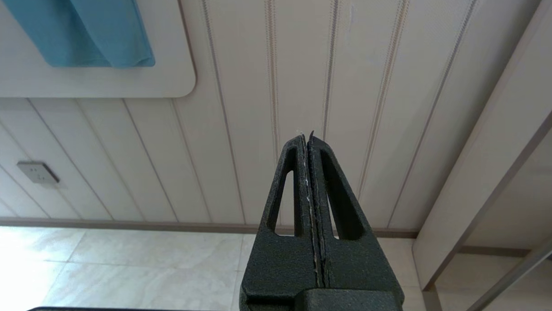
Tell me how far into the scene the spot at pixel (x=517, y=298) sits, measured from the camera. (in m) Return JSON.
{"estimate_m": 0.849}
Do you have the wall in sight? Return JSON.
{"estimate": true}
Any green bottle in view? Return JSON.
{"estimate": false}
